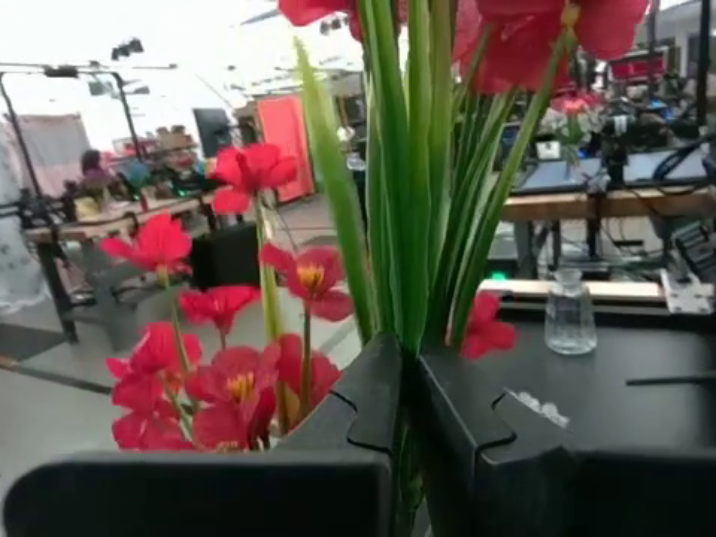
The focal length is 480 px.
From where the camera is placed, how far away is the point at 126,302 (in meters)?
3.586

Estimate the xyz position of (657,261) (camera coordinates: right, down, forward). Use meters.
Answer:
(1.653, -0.037, 2.635)

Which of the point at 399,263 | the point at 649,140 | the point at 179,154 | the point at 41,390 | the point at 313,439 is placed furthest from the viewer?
the point at 179,154

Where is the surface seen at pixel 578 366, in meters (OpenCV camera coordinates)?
(0.290, 0.129, 0.631)

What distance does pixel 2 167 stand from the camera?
430.5 centimetres

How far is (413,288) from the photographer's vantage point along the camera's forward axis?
0.110m

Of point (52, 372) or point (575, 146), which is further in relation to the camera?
point (52, 372)

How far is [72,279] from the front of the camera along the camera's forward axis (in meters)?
3.524

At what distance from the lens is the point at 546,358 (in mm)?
664

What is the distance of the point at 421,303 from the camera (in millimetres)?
110

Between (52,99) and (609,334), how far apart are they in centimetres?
464.9

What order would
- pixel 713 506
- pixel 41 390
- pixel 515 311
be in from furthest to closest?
pixel 41 390, pixel 515 311, pixel 713 506

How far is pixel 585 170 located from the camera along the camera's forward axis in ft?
6.488

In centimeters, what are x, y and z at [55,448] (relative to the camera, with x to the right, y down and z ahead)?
(-142.2, 84.6, 225.9)

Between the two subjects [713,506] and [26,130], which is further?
[26,130]

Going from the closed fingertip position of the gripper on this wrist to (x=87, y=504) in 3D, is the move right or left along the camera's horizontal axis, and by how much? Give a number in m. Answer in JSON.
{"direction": "left", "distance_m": 0.031}

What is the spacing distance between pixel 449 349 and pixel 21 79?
487.4 centimetres

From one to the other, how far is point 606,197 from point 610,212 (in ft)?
0.176

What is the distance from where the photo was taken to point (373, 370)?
0.082m

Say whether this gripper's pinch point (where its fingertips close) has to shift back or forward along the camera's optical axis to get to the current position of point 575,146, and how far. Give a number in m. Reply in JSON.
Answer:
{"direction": "forward", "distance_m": 2.015}

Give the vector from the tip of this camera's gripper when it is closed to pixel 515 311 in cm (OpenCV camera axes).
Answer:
(25.2, 5.1, 69.6)

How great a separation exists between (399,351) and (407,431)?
1.7 cm

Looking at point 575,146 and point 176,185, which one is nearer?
point 575,146

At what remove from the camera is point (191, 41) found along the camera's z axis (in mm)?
5058

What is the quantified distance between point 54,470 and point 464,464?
1.88 inches

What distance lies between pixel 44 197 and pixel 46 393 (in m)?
1.369

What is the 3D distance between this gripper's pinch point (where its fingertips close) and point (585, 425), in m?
0.495
